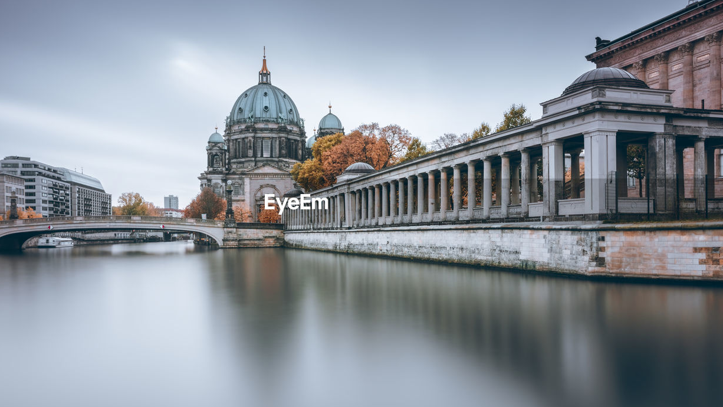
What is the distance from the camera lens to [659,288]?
16.6 meters

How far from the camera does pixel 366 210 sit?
53127mm

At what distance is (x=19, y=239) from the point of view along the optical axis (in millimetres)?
75129

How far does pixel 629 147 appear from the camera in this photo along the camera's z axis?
33262 mm

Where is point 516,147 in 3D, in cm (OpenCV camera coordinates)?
(790, -286, 2638)

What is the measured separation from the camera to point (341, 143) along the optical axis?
6579 centimetres

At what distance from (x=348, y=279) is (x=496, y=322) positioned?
1222 centimetres

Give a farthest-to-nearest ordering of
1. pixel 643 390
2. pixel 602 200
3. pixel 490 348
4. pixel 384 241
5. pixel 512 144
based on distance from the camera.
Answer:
1. pixel 384 241
2. pixel 512 144
3. pixel 602 200
4. pixel 490 348
5. pixel 643 390

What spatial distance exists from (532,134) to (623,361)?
18155 millimetres

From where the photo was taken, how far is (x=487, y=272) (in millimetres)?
24108

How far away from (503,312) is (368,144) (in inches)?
1931

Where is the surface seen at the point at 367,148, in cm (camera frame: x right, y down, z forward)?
(73, -643, 6113)

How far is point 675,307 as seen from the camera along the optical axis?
13.1 metres

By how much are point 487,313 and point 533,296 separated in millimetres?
3306

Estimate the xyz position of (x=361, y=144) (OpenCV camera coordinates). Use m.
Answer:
(0.03, -6.95, 60.88)

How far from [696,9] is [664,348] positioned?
30.5 meters

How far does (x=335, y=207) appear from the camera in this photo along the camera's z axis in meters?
59.6

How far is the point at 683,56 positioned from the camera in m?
33.1

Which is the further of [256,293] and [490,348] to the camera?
[256,293]

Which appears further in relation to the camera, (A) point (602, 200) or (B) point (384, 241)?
(B) point (384, 241)

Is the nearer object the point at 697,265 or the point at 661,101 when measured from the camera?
the point at 697,265

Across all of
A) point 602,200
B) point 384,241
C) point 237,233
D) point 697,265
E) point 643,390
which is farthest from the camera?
point 237,233

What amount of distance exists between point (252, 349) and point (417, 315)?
4723mm
